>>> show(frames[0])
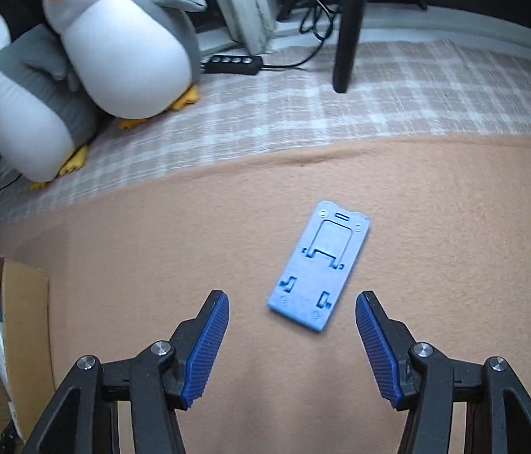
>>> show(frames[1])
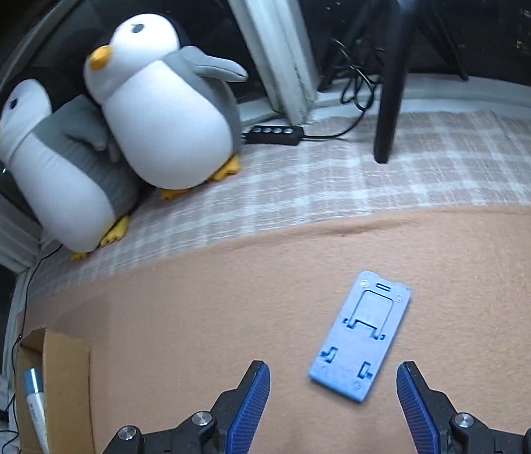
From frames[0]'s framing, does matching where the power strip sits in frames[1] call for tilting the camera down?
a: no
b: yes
a: no
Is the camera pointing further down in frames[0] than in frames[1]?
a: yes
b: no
a: yes
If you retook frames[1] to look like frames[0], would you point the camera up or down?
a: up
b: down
b: down
